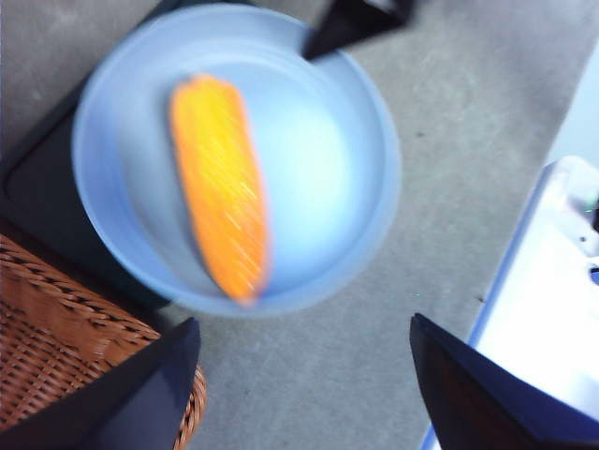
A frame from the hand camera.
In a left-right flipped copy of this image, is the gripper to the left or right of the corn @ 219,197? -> left
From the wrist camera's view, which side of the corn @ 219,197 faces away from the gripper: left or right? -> left
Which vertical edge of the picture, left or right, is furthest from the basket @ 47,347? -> right
